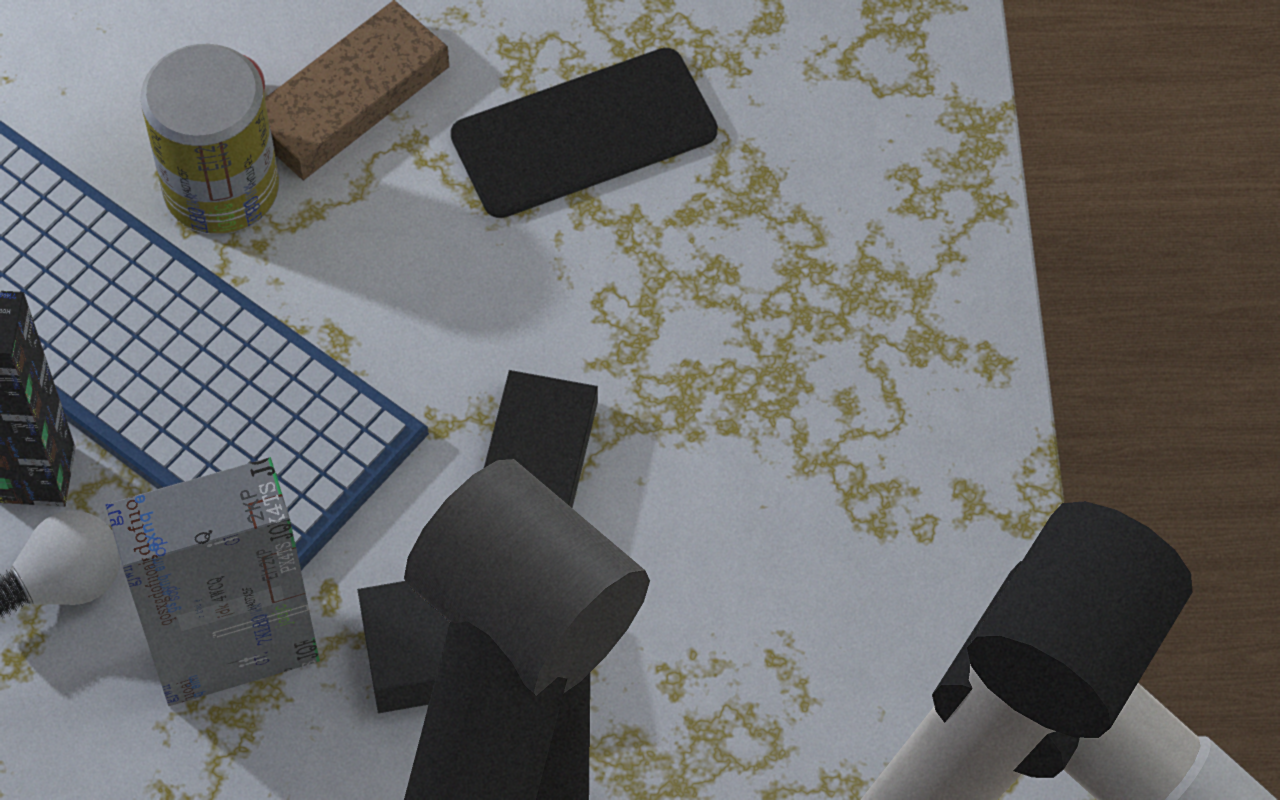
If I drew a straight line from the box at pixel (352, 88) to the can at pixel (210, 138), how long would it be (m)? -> 0.15
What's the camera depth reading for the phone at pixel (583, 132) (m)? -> 1.95
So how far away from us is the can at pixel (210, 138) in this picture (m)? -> 1.82
